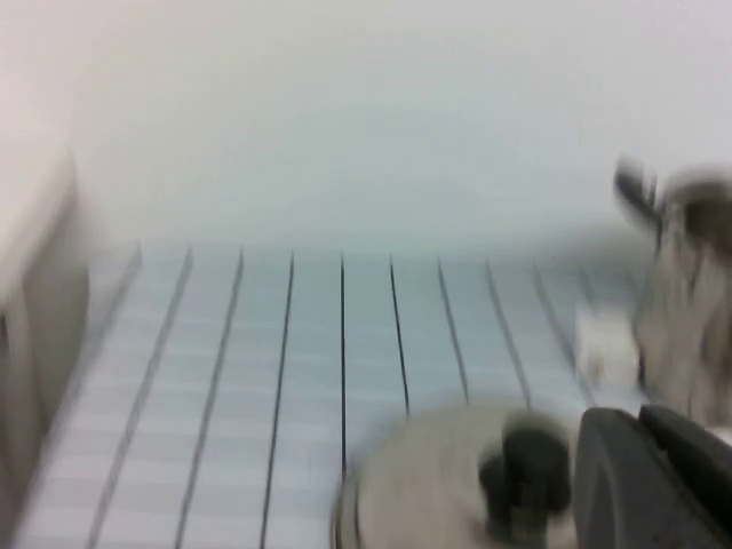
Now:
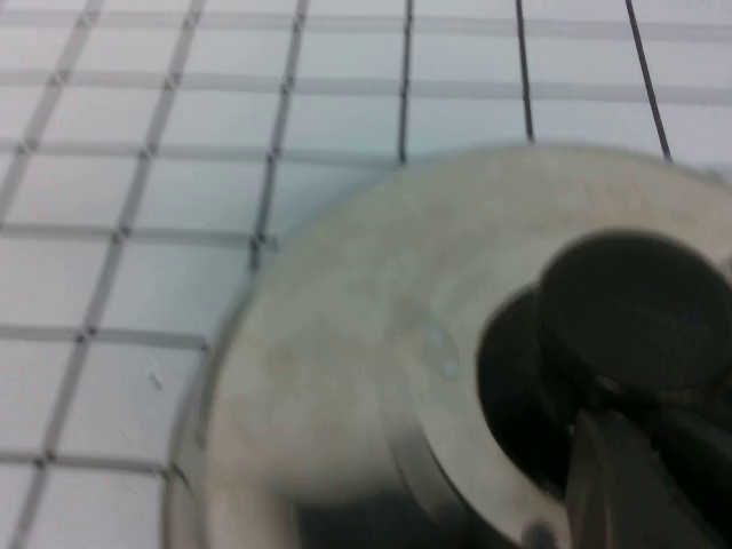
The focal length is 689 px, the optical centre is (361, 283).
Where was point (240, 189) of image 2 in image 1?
[319, 369]
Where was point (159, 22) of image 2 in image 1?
[252, 287]
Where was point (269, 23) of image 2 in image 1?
[313, 289]
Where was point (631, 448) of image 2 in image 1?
on the gripper
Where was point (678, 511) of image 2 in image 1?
on the gripper
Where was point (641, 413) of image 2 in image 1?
on the gripper
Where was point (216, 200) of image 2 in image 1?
[307, 374]
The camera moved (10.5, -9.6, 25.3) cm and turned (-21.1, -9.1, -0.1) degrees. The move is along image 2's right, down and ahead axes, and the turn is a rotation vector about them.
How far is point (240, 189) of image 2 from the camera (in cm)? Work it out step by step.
Same point in image 1: (319, 369)
Lens distortion: small
With the camera's turn undone = (319, 369) rotated by (21.1, 9.1, 0.1) degrees = (430, 111)
Disparity in x = 430 - 240 = 190 px
Pixels from centre = 430 - 361 = 69 px
Depth = (focal length · move right - pixels from centre · move ahead) / disparity = (689 · 10.5 - 69 · 25.3) / 190 = (7234.5 - 1745.7) / 190 = 5488.8 / 190 = 28.9 cm
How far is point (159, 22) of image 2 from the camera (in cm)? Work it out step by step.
Same point in image 1: (252, 287)
Lens distortion: small
With the camera's turn undone = (252, 287) rotated by (21.1, 9.1, 0.1) degrees = (360, 23)
Disparity in x = 360 - 159 = 201 px
Pixels from centre = 360 - 361 = -1 px
Depth = (focal length · move right - pixels from centre · move ahead) / disparity = (689 · 10.5 - (-1) · 25.3) / 201 = (7234.5 - (-25.3)) / 201 = 7259.8 / 201 = 36.1 cm
